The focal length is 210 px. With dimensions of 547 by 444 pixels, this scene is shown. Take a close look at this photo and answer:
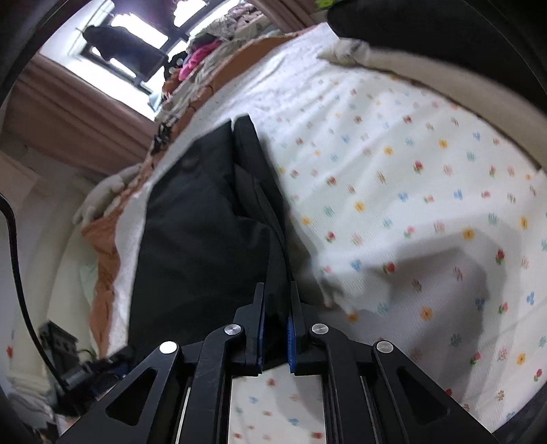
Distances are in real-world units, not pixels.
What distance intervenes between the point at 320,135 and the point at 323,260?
126 millimetres

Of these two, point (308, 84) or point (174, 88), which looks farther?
point (174, 88)

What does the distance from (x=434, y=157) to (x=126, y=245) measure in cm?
103.3

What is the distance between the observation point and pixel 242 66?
547 mm

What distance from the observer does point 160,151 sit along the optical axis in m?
0.717

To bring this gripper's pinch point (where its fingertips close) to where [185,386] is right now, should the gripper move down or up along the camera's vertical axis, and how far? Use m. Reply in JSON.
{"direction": "down", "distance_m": 0.020}

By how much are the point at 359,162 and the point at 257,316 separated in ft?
0.422

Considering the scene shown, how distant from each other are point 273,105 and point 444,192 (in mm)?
321

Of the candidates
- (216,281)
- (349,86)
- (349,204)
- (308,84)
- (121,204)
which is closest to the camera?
(349,204)

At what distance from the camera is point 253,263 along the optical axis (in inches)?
5.87

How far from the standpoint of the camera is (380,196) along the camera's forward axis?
0.125 m

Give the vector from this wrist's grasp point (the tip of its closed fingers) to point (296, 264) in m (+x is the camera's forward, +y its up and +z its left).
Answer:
(0.019, 0.016, -0.013)

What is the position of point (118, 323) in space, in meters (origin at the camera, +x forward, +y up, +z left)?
(0.483, -0.281, 0.500)

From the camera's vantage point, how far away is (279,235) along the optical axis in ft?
0.500

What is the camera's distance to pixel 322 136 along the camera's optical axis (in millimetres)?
185

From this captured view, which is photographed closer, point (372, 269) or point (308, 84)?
point (372, 269)

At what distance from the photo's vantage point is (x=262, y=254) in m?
0.147

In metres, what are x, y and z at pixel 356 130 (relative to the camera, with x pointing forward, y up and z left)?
(0.159, 0.090, -0.069)

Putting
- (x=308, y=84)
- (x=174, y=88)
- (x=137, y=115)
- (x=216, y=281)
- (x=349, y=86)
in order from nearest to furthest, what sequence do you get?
(x=216, y=281)
(x=349, y=86)
(x=308, y=84)
(x=137, y=115)
(x=174, y=88)

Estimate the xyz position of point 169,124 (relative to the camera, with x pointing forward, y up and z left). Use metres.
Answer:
(0.680, 0.440, 0.428)

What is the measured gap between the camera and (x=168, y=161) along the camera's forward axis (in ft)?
2.211

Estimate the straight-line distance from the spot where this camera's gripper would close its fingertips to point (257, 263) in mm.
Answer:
29

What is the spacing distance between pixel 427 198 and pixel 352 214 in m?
0.052

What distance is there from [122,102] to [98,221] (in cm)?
93.1

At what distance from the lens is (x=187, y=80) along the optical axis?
115.1 centimetres

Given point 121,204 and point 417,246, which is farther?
point 121,204

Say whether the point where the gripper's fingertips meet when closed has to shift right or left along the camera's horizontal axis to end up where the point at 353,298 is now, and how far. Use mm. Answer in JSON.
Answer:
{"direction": "right", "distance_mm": 43}
